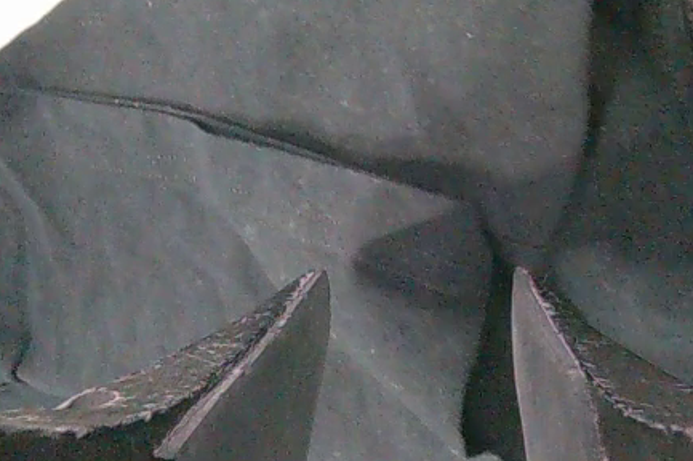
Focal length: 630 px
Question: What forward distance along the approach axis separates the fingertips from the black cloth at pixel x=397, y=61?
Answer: About 5 cm

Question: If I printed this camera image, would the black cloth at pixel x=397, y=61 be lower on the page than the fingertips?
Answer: No

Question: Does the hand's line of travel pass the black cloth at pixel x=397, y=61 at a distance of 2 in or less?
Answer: Yes

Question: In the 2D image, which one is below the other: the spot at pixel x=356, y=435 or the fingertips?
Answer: The spot at pixel x=356, y=435

